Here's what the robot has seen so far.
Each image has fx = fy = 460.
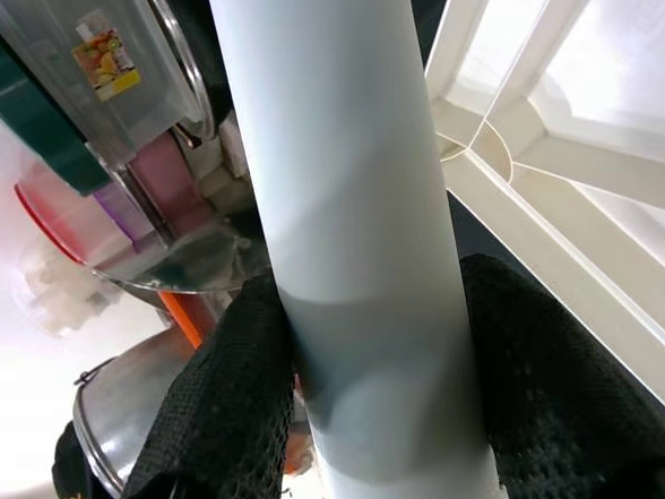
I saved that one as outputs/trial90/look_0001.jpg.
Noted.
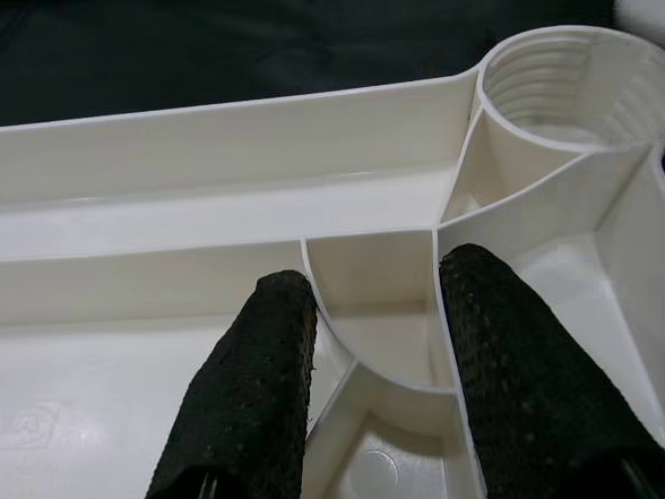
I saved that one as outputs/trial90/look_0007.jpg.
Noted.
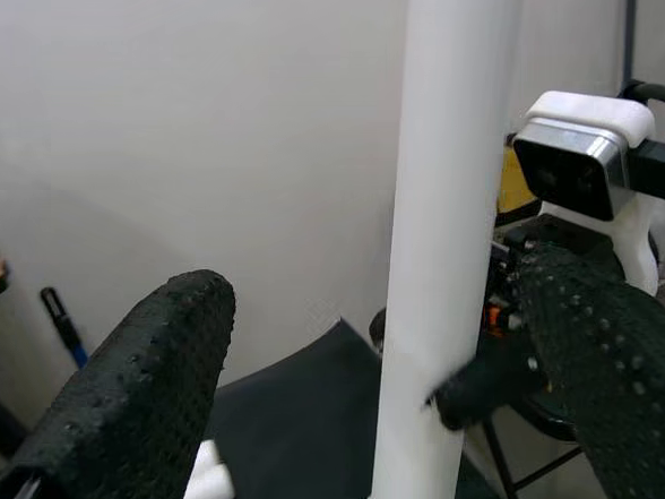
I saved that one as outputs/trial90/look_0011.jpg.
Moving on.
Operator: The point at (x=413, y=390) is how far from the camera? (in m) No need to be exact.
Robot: 0.18
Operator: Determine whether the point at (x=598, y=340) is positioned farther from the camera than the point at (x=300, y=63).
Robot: nope
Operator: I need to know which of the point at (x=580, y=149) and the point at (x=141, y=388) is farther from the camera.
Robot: point at (x=580, y=149)
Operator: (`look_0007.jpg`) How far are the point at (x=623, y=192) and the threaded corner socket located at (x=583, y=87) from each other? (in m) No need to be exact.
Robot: 0.04
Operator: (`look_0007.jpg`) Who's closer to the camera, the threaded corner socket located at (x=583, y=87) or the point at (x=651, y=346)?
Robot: point at (x=651, y=346)
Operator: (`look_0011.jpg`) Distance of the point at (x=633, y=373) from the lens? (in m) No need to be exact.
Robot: 0.06
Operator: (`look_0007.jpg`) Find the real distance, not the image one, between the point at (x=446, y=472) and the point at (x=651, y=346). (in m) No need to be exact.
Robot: 0.06
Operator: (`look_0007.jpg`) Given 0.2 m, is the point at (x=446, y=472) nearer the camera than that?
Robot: yep
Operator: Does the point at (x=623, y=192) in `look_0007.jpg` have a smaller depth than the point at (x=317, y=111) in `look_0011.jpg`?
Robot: yep
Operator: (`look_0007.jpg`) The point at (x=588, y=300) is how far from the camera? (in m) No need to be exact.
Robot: 0.12
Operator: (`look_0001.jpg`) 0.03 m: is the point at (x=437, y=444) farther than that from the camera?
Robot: yep
